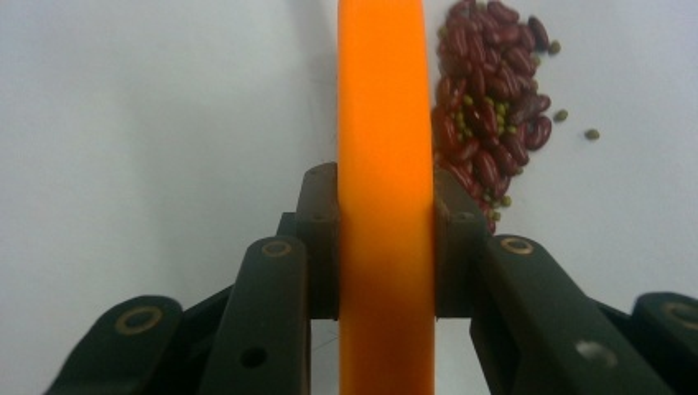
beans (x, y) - (489, 116)
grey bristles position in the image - No grey bristles in this image.
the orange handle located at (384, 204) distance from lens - 82 mm.
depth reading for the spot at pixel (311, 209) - 81 mm.
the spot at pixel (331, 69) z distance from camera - 159 mm.
